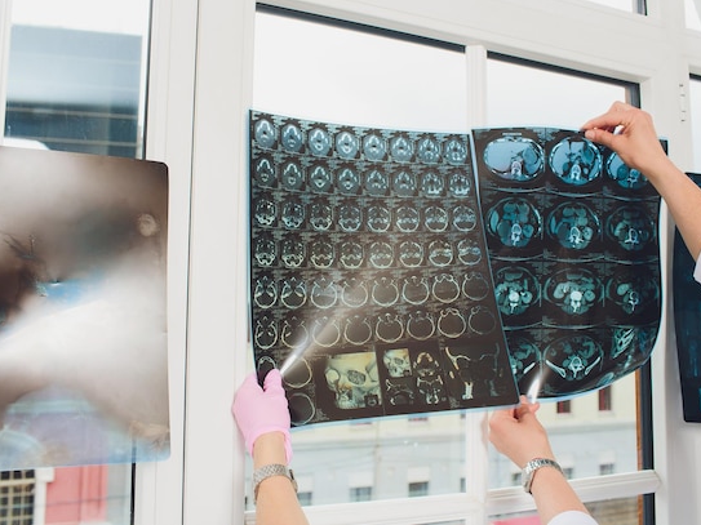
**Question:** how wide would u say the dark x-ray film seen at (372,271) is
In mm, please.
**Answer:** 346

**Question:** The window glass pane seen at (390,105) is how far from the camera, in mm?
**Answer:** 1409

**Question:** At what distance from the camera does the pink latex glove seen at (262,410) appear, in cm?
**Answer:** 118.2

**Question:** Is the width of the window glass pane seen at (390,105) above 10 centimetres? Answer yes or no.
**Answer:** yes

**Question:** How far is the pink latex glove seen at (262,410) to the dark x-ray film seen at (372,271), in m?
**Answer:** 0.258

